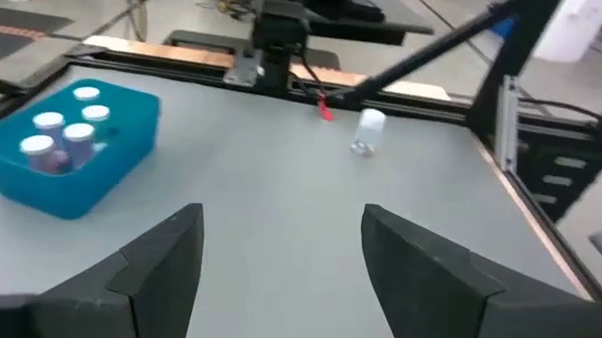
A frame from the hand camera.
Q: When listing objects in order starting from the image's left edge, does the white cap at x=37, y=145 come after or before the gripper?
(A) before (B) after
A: A
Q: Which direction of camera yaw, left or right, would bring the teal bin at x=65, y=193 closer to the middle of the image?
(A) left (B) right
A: A
